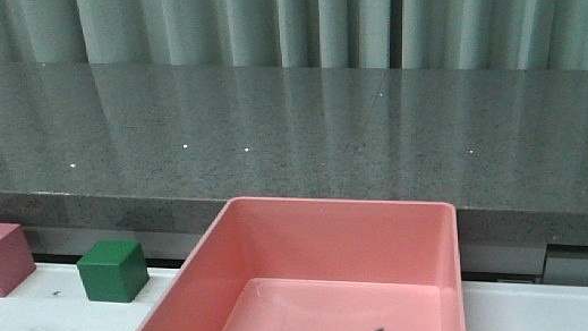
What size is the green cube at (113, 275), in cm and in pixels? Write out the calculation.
True size ≈ 6.6 cm
Edge pixels: (113, 240), (113, 300)
Size in pixels = 300 - 240 = 60 px
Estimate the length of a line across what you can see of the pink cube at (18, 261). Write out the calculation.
True size ≈ 6.8 cm
Edge pixels: (18, 225), (18, 285)
Size in pixels = 285 - 225 = 60 px
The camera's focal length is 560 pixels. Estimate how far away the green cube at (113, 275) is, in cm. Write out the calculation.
Depth = focal length * true size / size in pixels = 560 * 6.6 / 60 = 61.6 cm
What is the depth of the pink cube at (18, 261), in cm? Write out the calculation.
Depth = focal length * true size / size in pixels = 560 * 6.8 / 60 = 63.5 cm
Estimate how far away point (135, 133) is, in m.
0.80
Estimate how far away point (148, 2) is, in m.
1.16
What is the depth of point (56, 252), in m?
0.68
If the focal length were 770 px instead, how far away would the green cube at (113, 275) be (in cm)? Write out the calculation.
Depth = focal length * true size / size in pixels = 770 * 6.6 / 60 = 84.7 cm
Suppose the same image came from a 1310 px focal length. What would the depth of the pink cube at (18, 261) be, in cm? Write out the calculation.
Depth = focal length * true size / size in pixels = 1310 * 6.8 / 60 = 148.5 cm
